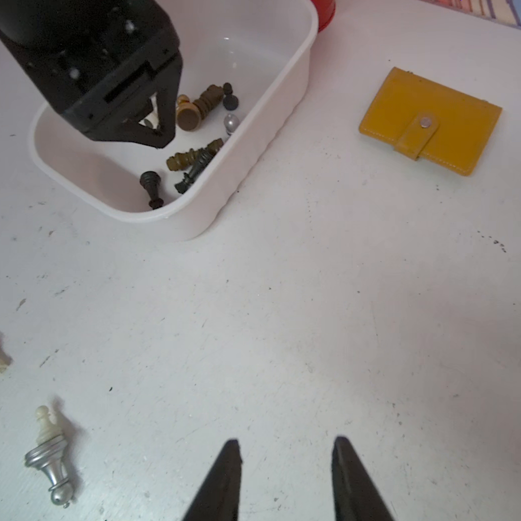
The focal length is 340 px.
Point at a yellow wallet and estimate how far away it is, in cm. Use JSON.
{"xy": [436, 124], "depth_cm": 29.8}
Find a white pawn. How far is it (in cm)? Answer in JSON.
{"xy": [50, 430], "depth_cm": 23.8}
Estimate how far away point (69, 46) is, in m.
0.159
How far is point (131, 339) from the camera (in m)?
0.270
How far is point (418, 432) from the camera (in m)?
0.230
